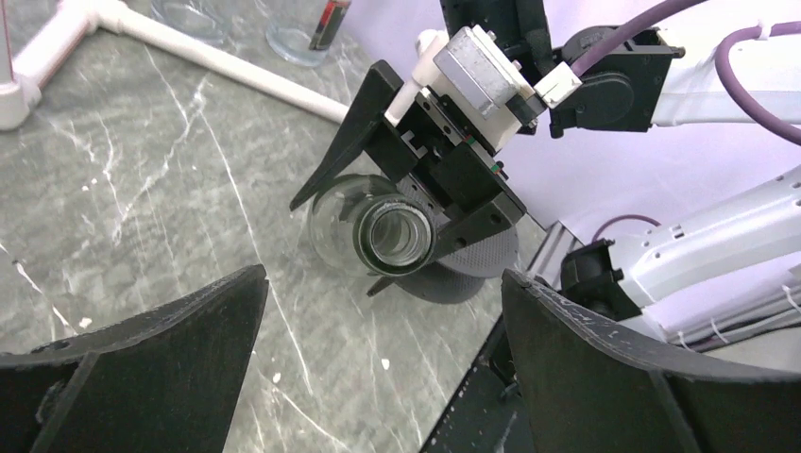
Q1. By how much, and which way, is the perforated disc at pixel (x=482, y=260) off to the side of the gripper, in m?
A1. 0.097 m right

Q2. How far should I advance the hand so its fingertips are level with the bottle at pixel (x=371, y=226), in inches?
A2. 0.6 in

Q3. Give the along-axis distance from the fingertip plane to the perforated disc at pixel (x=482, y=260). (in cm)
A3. 18.1 cm

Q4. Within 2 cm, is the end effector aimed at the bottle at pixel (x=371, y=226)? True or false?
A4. true

